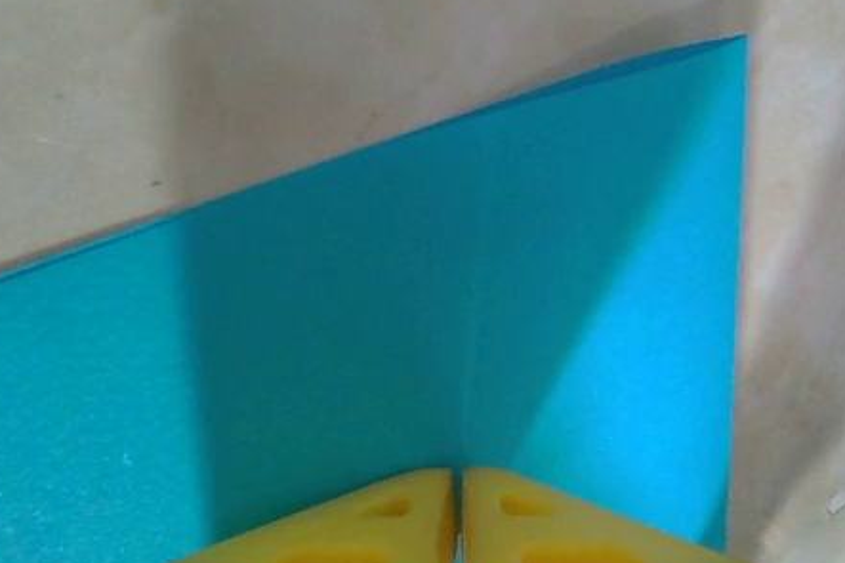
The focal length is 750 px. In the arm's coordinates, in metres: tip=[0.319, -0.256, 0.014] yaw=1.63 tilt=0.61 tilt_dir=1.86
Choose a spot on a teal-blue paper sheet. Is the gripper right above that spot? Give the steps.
Teal-blue paper sheet: pixel (494, 285)
Where the gripper would land: (450, 500)
Gap right in the picture ≈ 0.006 m
Gap up in the picture ≈ 0.028 m
Picture right, in the arm's axes = (cos(yaw), sin(yaw)) = (cos(1.63), sin(1.63)) = (-0.059, 0.998)
Picture up, in the arm's axes = (-sin(yaw), cos(yaw)) = (-0.998, -0.059)
Move = gap right × picture right + gap up × picture up = 0.006 × (-0.059, 0.998) + 0.028 × (-0.998, -0.059) = (-0.028, 0.004) m
Target = tip + move = (0.319, -0.256) + (-0.028, 0.004) = (0.291, -0.252) m
Length of the move = √((-0.028)² + 0.004²) = 0.028 m
Lined up (within 0.02 m)? 0.028 ≥ 0.02, so no
